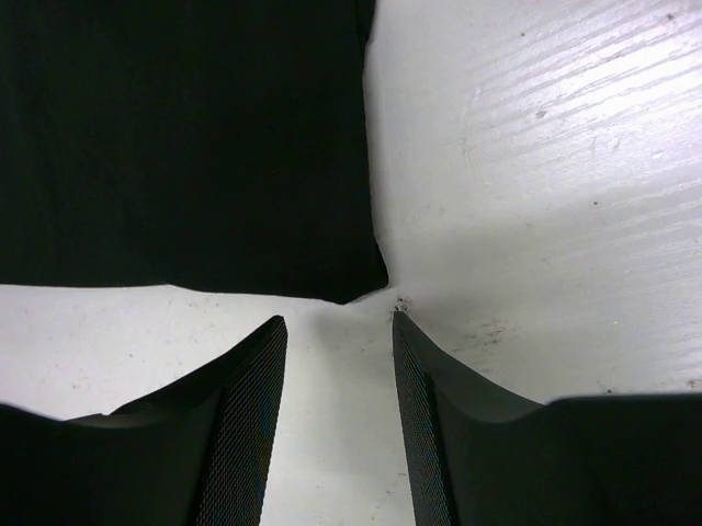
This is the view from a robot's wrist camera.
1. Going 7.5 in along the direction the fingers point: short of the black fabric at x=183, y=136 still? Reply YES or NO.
NO
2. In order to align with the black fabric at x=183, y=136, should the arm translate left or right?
left
